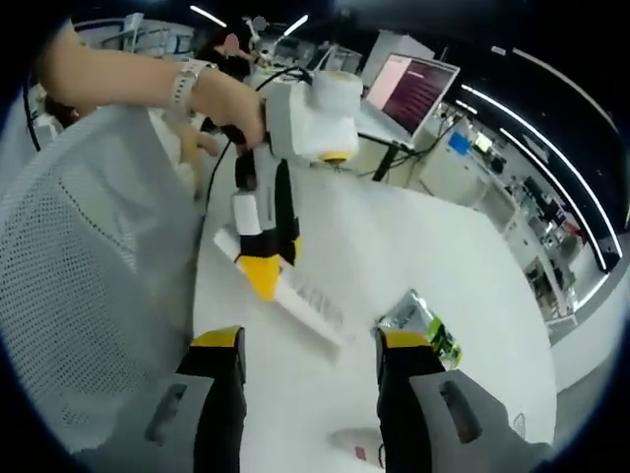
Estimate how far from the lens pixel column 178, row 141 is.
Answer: 50.4 centimeters.
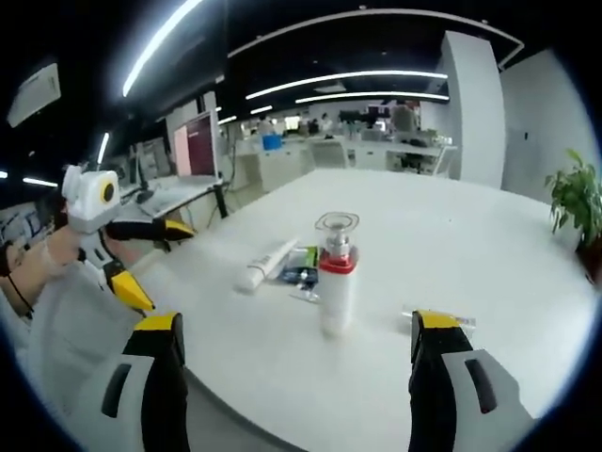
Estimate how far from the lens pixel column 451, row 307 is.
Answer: 23.2 centimeters.
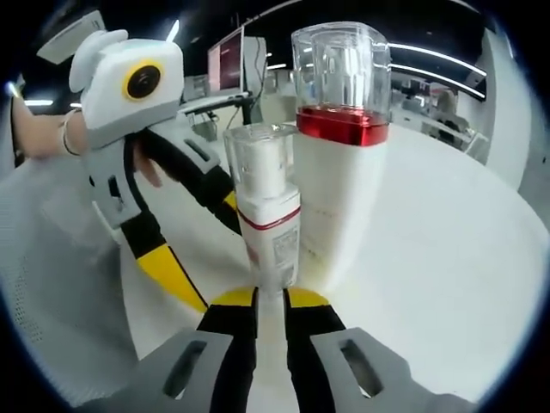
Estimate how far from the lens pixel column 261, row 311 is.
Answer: 12.6 centimeters.
